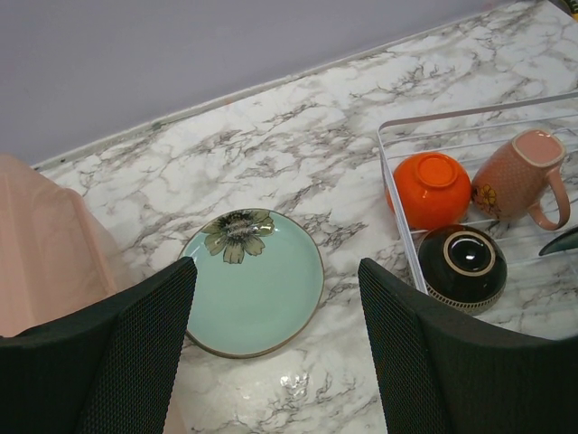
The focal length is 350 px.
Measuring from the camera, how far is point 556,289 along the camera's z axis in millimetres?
440

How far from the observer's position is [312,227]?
1.691ft

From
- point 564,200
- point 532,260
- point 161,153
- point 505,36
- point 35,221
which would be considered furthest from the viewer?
point 505,36

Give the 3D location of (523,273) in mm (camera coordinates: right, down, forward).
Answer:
(300, 67, 453)

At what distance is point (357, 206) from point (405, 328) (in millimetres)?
441

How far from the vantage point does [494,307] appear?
0.438 metres

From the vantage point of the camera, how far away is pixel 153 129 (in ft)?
2.102

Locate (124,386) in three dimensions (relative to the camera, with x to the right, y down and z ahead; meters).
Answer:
(-0.042, 0.042, 0.089)

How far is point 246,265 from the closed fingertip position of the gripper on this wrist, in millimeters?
339

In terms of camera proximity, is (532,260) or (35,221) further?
(532,260)

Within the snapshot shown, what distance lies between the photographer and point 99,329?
0.078 m

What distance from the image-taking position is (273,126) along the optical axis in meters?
0.614

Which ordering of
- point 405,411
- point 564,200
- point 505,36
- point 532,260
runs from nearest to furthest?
1. point 405,411
2. point 564,200
3. point 532,260
4. point 505,36

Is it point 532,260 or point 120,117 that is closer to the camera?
point 532,260

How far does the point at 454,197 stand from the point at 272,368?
1.004 ft

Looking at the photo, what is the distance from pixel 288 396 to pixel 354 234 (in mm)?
227

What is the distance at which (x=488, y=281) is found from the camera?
0.375 m

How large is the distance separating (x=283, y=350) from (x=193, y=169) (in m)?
0.325

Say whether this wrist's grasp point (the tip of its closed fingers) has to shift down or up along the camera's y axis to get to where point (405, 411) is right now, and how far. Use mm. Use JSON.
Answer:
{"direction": "down", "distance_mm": 31}

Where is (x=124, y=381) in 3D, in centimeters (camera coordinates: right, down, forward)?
(-4.2, 4.0, 8.9)

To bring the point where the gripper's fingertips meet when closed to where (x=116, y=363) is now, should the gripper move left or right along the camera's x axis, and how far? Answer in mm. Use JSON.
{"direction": "left", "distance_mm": 36}

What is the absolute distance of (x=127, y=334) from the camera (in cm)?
9.0

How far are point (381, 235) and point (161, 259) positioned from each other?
1.048ft

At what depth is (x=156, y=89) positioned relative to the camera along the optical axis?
612 mm

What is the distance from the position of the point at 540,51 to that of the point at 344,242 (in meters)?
0.524

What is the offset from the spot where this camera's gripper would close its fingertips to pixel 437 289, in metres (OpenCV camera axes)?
(0.171, 0.058, 0.247)

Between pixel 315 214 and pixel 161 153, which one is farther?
pixel 161 153
